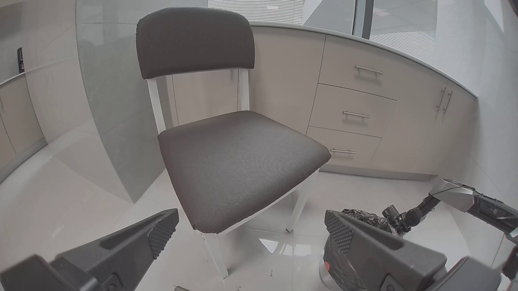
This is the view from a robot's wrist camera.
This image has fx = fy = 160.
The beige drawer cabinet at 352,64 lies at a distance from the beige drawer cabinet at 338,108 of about twenty-two centimetres.
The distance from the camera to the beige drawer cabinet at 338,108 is seventy-one centimetres.
